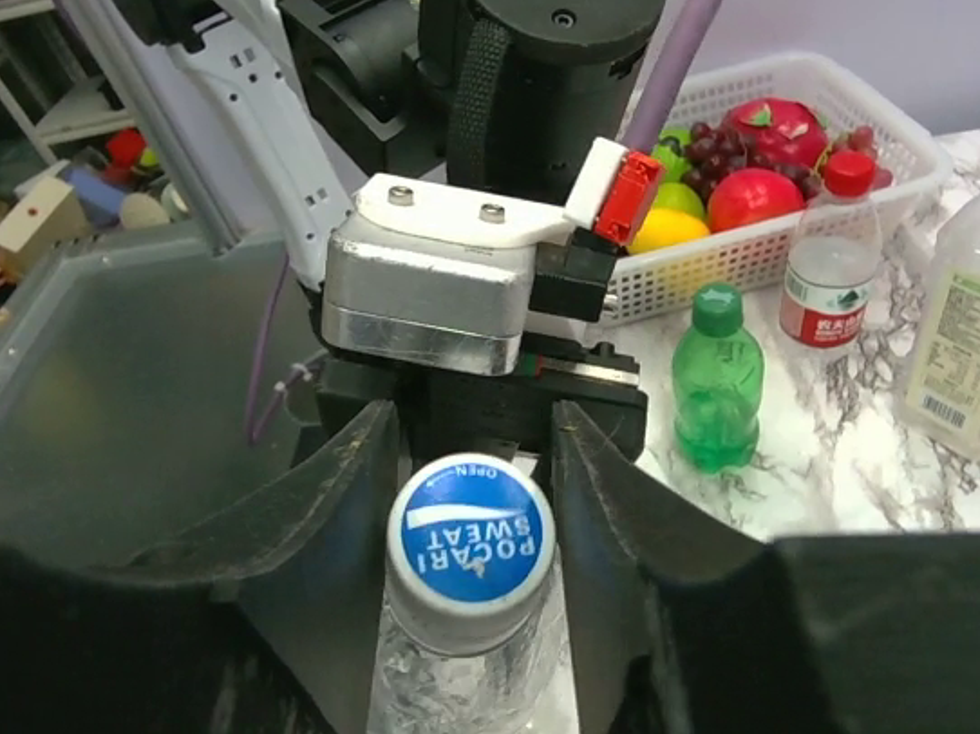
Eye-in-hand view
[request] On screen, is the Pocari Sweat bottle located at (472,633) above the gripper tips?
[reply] Nope
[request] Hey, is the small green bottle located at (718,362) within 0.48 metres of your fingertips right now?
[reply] Yep
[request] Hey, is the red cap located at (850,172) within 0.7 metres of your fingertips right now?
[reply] Yep
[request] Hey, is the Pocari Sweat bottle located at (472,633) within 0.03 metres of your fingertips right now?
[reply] Nope
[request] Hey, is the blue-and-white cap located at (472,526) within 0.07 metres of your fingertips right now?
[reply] Yep
